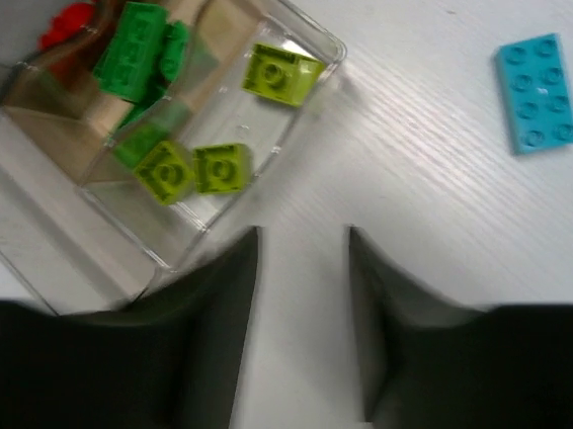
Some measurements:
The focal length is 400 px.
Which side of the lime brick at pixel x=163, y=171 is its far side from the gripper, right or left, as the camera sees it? Left
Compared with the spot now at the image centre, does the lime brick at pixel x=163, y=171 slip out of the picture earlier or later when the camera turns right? Earlier
